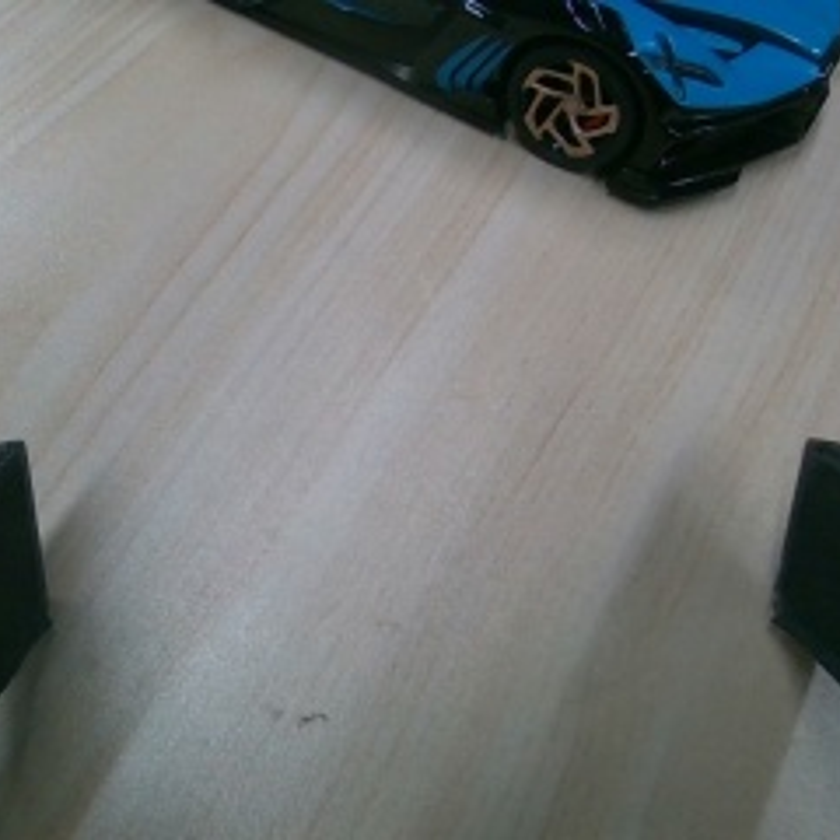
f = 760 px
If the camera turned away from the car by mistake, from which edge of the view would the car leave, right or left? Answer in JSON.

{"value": "right"}

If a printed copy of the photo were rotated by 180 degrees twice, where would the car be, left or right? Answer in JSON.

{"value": "right"}

